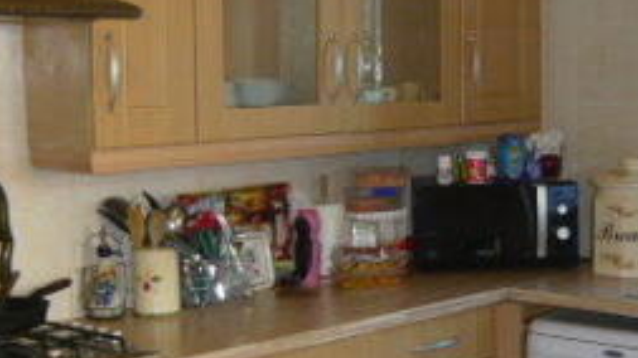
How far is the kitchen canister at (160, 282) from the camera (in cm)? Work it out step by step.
Opposite edges: (157, 247), (157, 317)
Actual size ≈ 19.7 cm
Size in the image = 317 - 247 = 70 px
Focal length ≈ 1190 px
Depth = focal length × actual size / size in the image = 1190 × 19.7 / 70 = 334.9 cm
